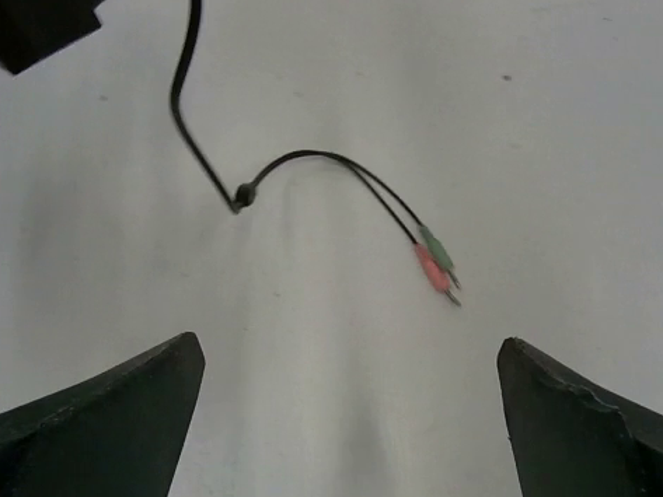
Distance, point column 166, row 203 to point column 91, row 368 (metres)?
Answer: 0.108 metres.
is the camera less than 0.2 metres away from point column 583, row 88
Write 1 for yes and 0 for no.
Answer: 0
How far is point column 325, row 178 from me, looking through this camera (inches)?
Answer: 14.3 inches.
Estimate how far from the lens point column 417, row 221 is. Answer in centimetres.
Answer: 35.5 centimetres.
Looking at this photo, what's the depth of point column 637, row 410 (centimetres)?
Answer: 8.9 centimetres.
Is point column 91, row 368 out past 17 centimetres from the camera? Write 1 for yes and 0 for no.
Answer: 1
